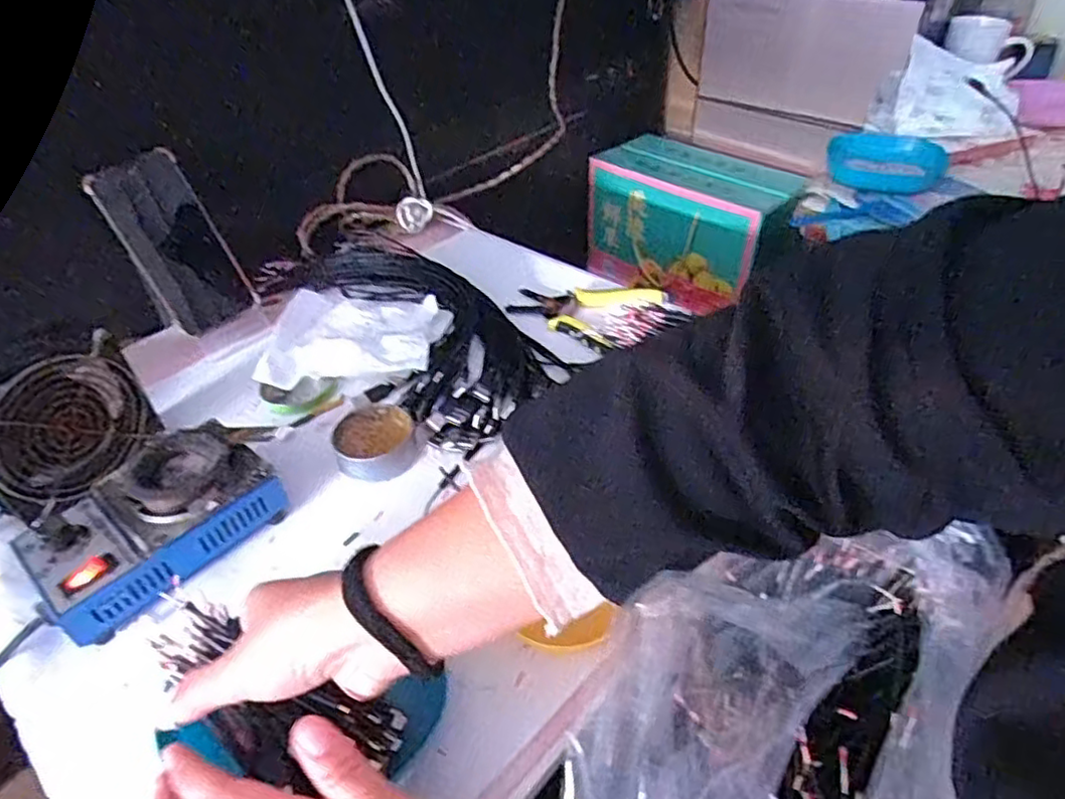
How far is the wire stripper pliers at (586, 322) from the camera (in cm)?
67.3
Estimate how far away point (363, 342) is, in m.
0.621
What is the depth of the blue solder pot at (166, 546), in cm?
45.6
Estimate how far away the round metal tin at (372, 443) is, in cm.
52.9
